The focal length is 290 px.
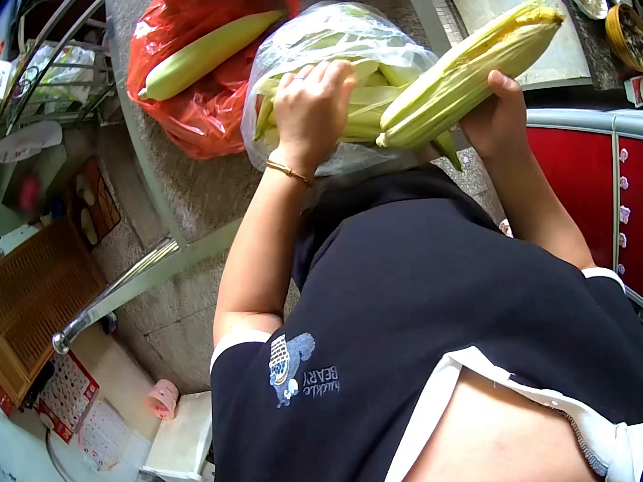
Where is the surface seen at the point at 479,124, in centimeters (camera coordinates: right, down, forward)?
(15.6, -12.3, 24.3)

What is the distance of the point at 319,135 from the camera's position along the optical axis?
278 millimetres

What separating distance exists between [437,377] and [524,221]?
224 millimetres

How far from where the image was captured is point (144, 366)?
1.679 metres

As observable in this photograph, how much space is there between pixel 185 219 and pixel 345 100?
361 millimetres

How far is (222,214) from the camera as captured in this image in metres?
0.488

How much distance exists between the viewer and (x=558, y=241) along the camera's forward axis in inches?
9.51

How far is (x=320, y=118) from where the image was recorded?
26.5 centimetres

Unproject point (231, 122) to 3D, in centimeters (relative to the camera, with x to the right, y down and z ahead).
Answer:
(-12.5, -15.7, 34.9)

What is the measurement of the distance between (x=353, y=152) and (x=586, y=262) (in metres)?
0.341

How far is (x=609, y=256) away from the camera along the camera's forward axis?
0.509 meters

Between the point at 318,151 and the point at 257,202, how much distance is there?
0.085 m

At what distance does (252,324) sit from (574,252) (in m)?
0.369

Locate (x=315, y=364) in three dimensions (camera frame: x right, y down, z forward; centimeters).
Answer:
(-0.5, 7.0, 15.4)

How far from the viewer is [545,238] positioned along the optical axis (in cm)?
24.7

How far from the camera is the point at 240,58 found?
369 millimetres

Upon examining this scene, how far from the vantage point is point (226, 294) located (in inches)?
11.95
